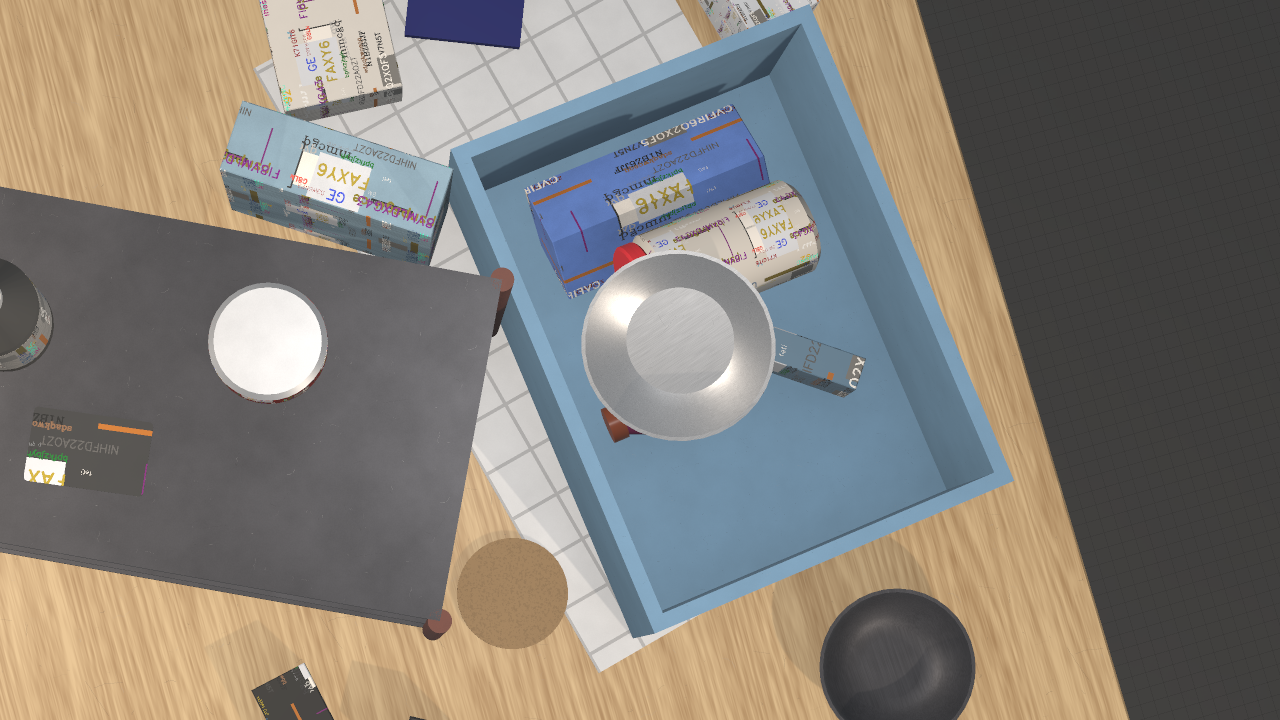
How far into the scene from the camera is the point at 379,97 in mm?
2732

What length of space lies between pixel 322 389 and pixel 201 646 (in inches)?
15.11

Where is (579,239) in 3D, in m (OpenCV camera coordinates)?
(-0.049, -0.097, 2.680)

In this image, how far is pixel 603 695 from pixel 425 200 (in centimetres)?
45.9

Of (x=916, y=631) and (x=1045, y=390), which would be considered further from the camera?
(x=1045, y=390)

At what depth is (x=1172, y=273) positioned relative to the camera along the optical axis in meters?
3.57

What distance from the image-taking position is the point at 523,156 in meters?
2.67

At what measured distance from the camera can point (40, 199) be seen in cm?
242.2

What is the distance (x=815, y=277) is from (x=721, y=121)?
0.16 m

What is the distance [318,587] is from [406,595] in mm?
64

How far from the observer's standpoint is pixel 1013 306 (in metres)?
3.56

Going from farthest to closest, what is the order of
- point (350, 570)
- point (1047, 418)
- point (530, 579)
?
1. point (1047, 418)
2. point (530, 579)
3. point (350, 570)

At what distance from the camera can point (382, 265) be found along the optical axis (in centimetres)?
243.6

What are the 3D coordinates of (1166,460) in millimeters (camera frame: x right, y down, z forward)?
(560, 107, 3553)

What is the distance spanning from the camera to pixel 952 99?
357.5cm

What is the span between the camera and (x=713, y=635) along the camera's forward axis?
2751 millimetres

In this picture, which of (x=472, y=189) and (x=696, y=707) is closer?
(x=472, y=189)

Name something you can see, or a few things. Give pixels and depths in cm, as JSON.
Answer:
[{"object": "coaster", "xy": [512, 593], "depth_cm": 273.7}, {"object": "box", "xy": [641, 193], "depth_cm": 268.9}]
